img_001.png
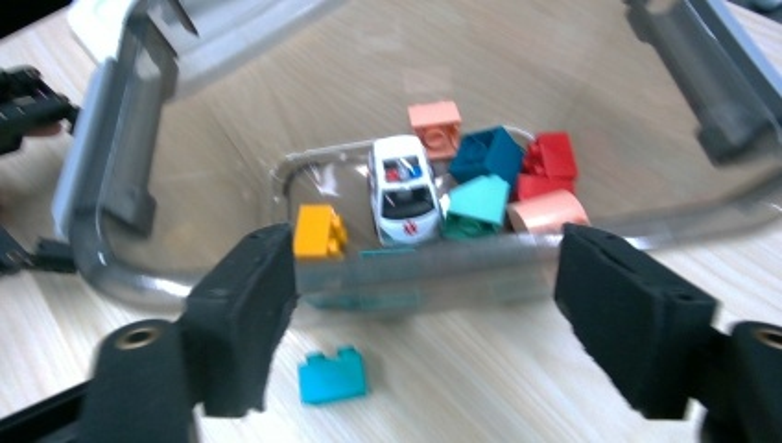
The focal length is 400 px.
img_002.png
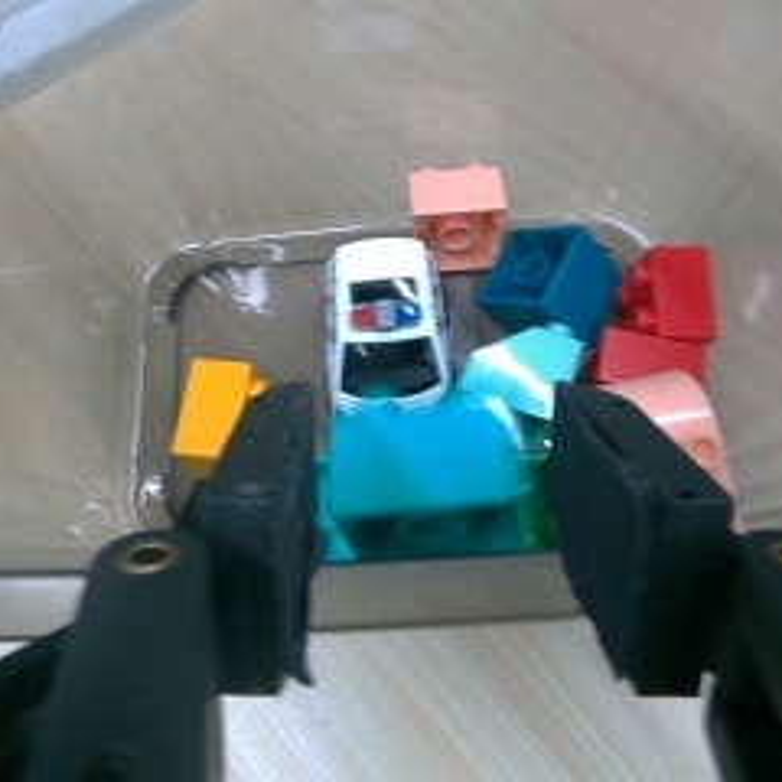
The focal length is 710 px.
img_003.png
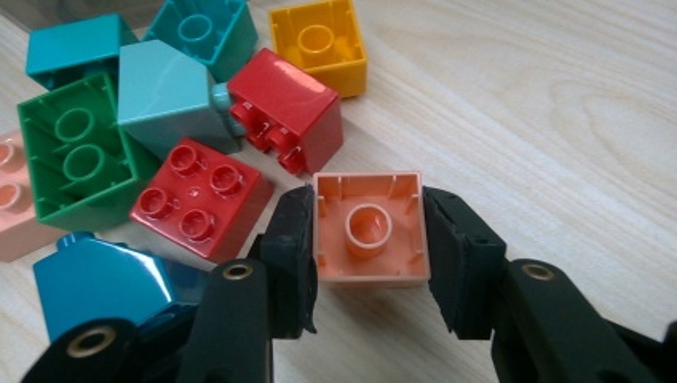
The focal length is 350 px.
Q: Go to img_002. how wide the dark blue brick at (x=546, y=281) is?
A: Approximately 4.2 cm.
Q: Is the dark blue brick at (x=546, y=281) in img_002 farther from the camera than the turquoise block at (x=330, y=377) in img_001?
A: Yes.
